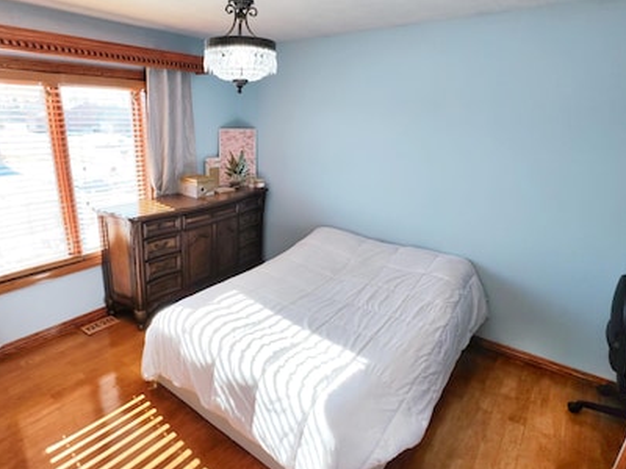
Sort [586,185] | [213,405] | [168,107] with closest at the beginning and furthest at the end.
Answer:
[213,405], [586,185], [168,107]

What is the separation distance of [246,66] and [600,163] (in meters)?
2.10

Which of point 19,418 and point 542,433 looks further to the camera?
point 542,433

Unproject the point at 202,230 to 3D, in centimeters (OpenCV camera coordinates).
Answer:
(-96, -3, 296)

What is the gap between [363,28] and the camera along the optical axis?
2820 mm

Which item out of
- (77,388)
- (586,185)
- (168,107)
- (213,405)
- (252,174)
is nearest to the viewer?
(213,405)

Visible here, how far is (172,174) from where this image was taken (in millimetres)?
3118

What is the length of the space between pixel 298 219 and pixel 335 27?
1.60 m

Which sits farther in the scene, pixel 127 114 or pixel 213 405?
pixel 127 114

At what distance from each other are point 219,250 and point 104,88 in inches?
63.0

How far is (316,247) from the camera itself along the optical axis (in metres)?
2.91

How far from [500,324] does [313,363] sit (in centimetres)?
181

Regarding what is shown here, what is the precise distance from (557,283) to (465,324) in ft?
2.28

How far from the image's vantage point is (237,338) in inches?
66.4

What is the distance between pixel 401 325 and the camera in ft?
6.53

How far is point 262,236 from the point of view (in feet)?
12.4

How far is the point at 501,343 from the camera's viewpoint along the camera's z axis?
2.88 m

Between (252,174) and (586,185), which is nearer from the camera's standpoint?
(586,185)

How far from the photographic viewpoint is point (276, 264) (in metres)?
2.62

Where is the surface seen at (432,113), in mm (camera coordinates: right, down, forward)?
(790, -846, 2774)

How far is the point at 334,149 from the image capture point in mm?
3186

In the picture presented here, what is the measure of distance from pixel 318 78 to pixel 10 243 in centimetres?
267

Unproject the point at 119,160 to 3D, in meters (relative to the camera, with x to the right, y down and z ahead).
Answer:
(-1.60, -0.61, 2.74)
